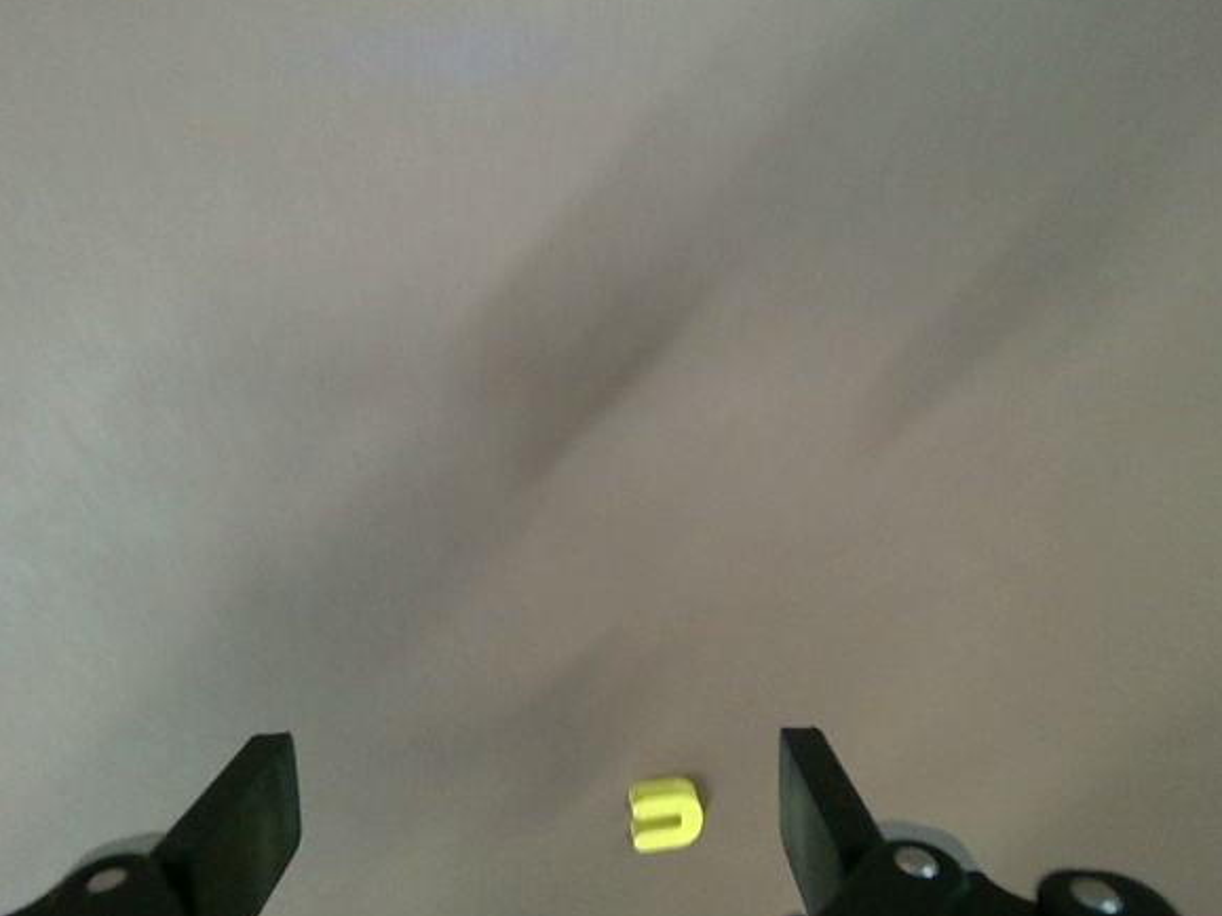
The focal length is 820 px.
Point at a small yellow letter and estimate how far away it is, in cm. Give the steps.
Position in the image: (665, 805)
Edge pixels: (634, 818), (701, 810)
Apparent size = sqrt((701 - 634)**2 + (818 - 810)**2) = 67 px
Actual size ~ 2.3 cm
Distance = focal length * actual size / apparent size = 820 * 2.3 / 67 = 28.1 cm
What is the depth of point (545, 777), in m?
0.273
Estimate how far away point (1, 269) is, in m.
0.199
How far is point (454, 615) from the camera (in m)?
0.247
